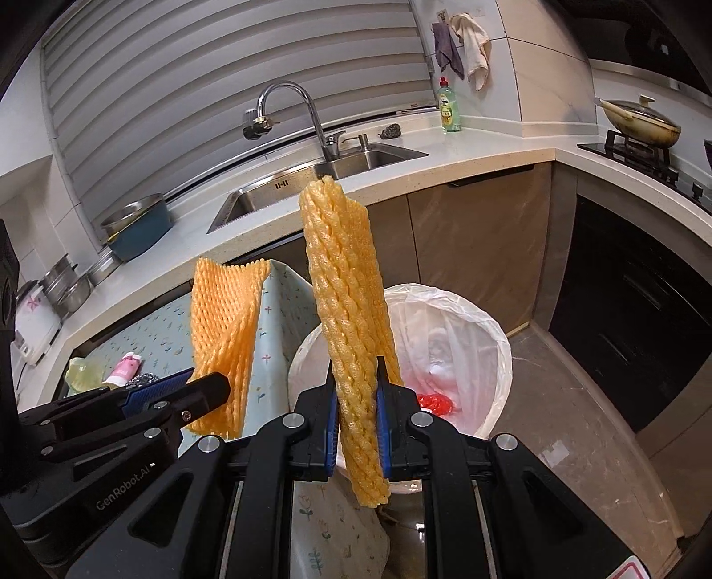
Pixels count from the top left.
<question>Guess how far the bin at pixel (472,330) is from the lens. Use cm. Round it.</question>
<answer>32 centimetres from the camera.</answer>
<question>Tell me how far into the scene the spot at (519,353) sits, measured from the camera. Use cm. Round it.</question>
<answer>The depth is 98 centimetres.</answer>
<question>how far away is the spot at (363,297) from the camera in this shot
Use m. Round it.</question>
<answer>I'd say 0.09 metres.</answer>
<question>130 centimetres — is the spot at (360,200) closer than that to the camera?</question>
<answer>Yes</answer>
